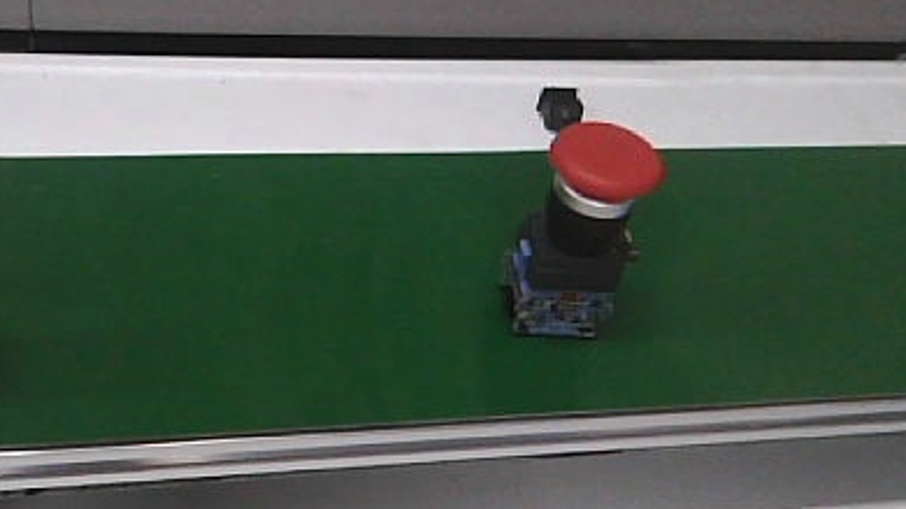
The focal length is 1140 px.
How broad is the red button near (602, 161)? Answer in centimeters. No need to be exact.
4
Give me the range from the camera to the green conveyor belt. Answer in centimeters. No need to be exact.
42
